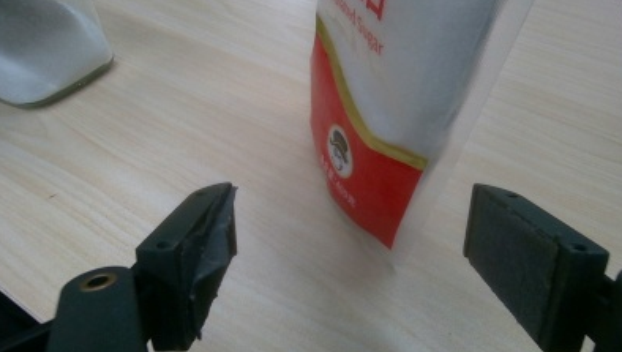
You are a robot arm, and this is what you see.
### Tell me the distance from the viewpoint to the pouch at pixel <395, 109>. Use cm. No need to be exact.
Estimated at 10 cm.

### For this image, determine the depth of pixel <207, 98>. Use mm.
Its depth is about 226 mm.

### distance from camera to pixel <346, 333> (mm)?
Roughly 134 mm.

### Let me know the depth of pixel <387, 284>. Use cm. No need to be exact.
It's about 15 cm away.

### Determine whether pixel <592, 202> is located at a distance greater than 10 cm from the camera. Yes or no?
Yes.

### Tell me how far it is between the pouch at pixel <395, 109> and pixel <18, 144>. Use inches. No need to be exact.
It's about 8 in.

